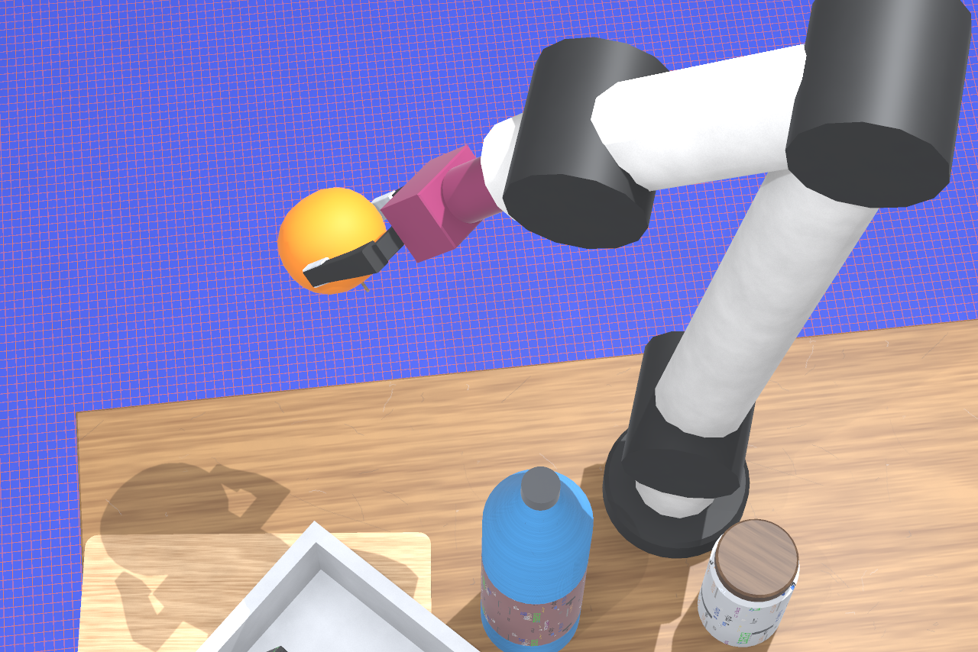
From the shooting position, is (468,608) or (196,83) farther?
(196,83)

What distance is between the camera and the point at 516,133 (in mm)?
1518

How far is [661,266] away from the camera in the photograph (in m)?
2.85

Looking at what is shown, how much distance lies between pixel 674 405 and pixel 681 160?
0.39m

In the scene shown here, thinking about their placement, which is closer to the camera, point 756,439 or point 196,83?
point 756,439

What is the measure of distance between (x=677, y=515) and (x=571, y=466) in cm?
11.8

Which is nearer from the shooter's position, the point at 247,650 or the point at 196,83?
the point at 247,650

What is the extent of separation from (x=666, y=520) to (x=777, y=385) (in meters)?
0.19

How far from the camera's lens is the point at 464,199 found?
1578 mm

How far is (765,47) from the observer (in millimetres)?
2996

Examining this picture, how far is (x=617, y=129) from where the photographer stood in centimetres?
144.9

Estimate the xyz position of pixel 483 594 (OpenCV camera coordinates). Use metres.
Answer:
(-0.005, 0.228, 1.888)

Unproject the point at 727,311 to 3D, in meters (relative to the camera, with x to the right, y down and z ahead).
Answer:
(0.172, -0.011, 1.606)

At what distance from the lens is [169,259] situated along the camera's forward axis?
2.85 m

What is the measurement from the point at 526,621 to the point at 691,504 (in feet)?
0.64

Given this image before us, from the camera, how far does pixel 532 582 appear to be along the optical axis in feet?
5.78

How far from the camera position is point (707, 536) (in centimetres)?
196.5

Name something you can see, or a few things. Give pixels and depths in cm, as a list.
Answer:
- jar (748, 582): 184.1 cm
